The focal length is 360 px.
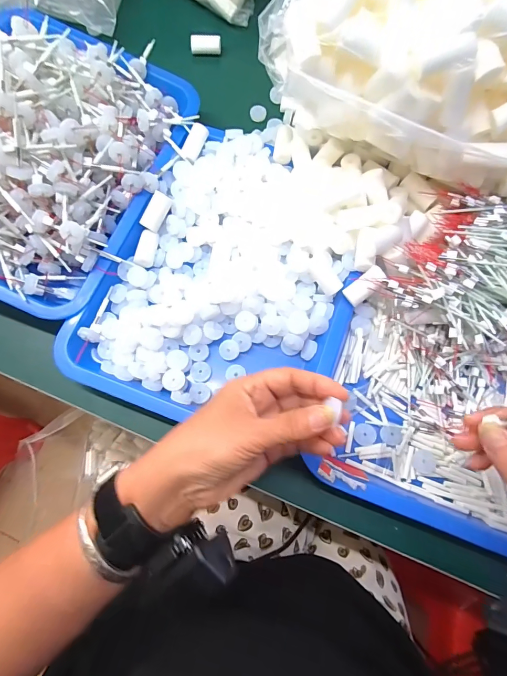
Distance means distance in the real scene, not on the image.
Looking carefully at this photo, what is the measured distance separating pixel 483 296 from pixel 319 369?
6.35 inches

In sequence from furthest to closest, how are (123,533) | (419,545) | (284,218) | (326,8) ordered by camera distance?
(284,218)
(419,545)
(326,8)
(123,533)

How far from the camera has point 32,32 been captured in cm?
33.8

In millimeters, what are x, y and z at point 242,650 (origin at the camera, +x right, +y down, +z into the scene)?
(-9, 240, 276)

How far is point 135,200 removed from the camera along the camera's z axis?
1.269ft

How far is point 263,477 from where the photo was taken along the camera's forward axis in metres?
0.33

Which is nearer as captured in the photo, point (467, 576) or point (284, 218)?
point (467, 576)

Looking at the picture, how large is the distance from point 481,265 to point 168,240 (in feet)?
1.02

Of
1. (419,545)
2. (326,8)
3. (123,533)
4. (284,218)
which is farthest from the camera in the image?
(284,218)

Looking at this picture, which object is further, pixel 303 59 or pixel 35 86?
pixel 35 86

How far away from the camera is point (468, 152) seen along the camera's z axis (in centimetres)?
31.8

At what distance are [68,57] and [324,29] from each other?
10.71 inches

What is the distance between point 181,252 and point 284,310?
133 mm

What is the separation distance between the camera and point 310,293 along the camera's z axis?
1.228ft

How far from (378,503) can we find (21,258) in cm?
40.2

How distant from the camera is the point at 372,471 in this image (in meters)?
0.33

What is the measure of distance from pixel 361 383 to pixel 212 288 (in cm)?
17.8

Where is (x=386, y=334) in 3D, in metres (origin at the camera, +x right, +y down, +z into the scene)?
(0.135, -0.004, 0.365)

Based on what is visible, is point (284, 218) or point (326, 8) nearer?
point (326, 8)

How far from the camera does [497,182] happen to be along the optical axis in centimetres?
34.4

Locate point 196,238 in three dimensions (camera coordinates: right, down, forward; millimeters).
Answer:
(-63, -110, 397)

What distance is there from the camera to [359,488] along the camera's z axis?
1.002 ft

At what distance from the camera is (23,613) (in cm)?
22.6
